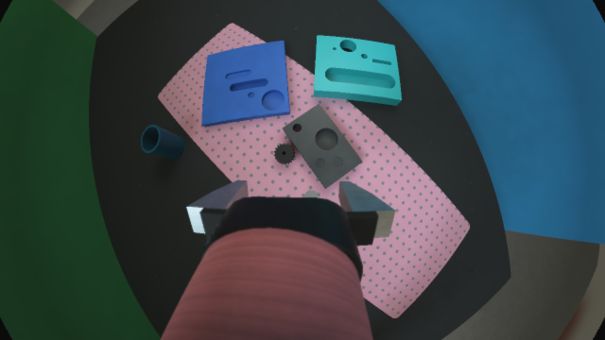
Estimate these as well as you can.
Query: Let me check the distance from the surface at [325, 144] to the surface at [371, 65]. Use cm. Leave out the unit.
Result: 17
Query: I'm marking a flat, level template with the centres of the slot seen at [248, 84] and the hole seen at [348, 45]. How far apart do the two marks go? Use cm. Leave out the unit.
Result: 20
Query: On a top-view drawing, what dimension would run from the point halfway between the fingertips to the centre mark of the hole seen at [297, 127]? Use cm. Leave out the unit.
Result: 10
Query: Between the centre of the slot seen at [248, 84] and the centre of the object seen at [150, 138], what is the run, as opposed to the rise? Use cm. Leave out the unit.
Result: 19
